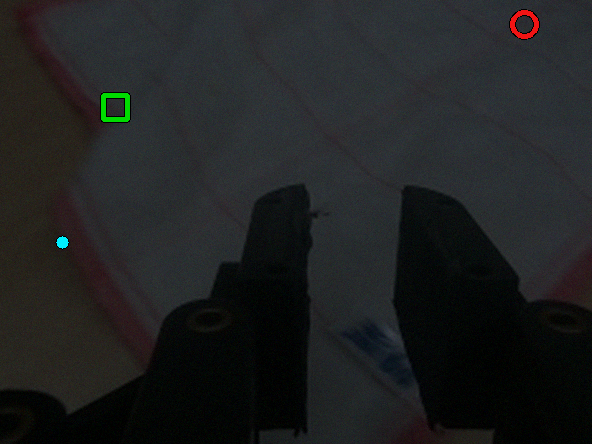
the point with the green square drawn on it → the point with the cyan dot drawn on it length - 6 cm
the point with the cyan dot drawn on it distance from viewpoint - 18 cm
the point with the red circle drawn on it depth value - 23 cm
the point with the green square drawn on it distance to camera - 21 cm
